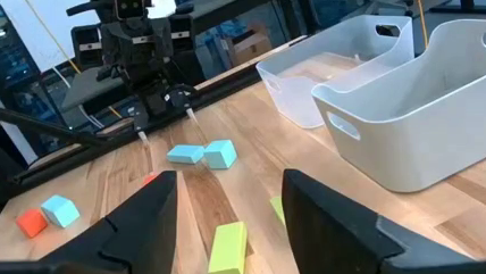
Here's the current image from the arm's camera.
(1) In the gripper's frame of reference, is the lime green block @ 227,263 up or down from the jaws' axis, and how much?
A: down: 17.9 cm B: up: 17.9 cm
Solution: A: down: 17.9 cm
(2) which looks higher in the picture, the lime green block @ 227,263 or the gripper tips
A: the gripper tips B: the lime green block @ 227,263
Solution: A: the gripper tips
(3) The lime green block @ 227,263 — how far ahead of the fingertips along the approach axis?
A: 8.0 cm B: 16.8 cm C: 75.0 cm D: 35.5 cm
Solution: B: 16.8 cm
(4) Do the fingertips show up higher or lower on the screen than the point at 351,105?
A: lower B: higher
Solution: A: lower
